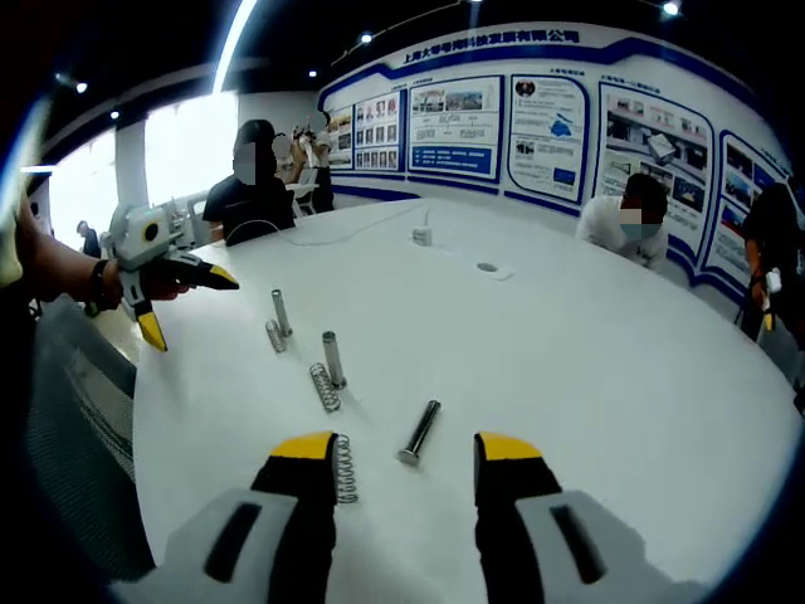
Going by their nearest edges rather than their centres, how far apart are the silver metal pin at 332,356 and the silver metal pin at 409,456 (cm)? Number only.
7.8
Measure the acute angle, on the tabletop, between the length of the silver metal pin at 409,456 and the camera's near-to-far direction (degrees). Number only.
26
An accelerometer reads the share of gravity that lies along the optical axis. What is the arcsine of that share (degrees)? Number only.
31
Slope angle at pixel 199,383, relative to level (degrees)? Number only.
0
